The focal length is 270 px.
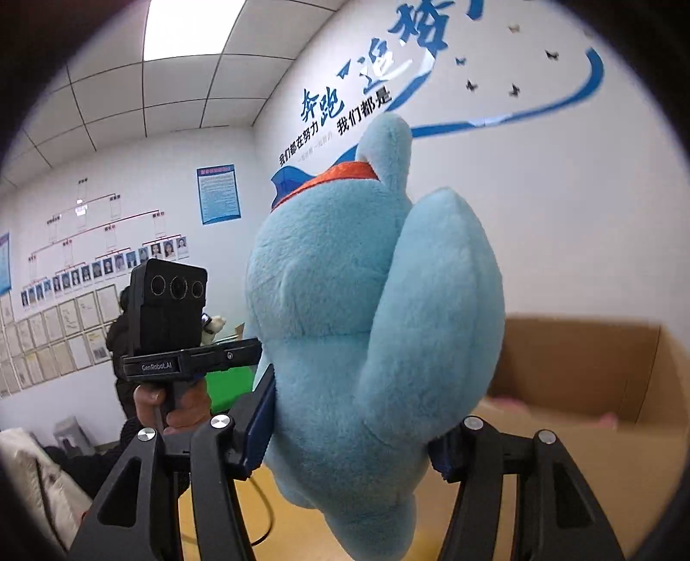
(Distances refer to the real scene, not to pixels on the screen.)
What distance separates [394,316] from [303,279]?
31 mm

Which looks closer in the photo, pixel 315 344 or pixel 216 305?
pixel 315 344

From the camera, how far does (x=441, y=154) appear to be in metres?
0.915

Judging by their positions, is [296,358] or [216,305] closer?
[296,358]

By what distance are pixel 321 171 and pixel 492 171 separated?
1.134 metres

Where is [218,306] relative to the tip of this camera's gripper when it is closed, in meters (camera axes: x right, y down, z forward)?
(-1.163, 0.060, 2.104)

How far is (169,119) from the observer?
5.446ft

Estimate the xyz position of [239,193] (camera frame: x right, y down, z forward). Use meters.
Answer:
(-1.031, -1.007, 2.313)

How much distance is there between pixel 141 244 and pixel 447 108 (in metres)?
2.439

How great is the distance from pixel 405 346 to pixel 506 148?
0.976m

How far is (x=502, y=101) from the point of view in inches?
24.39

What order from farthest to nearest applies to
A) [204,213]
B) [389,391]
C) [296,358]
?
[204,213], [296,358], [389,391]

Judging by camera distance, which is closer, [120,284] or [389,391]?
[389,391]

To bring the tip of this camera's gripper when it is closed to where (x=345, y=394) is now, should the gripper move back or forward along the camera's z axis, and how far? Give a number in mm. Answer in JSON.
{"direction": "back", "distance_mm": 51}

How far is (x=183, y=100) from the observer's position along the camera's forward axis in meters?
1.502

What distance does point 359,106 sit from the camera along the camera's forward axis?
46.28 inches

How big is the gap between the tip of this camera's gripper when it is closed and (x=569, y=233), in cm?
86.7

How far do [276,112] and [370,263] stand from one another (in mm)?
2452

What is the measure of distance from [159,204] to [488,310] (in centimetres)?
265.0

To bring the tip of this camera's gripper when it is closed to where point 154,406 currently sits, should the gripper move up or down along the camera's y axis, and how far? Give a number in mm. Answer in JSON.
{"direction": "down", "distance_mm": 53}

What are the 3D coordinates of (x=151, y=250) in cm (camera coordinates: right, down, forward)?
(-170.9, -40.2, 185.8)

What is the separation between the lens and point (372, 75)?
1028mm

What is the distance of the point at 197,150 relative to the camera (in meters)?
2.035

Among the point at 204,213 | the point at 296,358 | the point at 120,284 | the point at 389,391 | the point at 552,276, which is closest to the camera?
the point at 389,391

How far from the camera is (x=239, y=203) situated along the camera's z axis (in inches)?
91.29

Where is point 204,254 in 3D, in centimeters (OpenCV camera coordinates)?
(-128.1, -37.9, 215.4)

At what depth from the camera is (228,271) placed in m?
2.289
